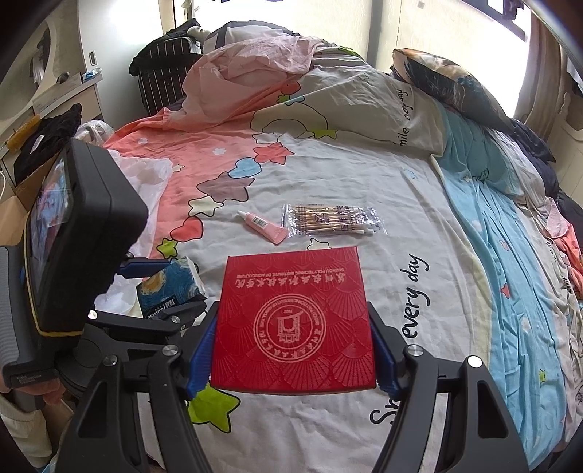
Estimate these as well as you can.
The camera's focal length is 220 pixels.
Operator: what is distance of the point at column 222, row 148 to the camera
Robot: 0.421 meters
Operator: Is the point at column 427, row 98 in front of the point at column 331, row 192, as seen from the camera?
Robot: no
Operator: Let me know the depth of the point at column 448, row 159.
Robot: 0.412 meters
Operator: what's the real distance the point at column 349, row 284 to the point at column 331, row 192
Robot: 0.264 meters
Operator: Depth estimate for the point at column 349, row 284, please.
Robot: 0.099 meters
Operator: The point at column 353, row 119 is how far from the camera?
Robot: 0.424 meters
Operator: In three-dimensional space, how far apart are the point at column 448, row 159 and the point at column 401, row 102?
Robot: 0.178 meters
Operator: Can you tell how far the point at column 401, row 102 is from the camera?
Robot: 0.406 meters
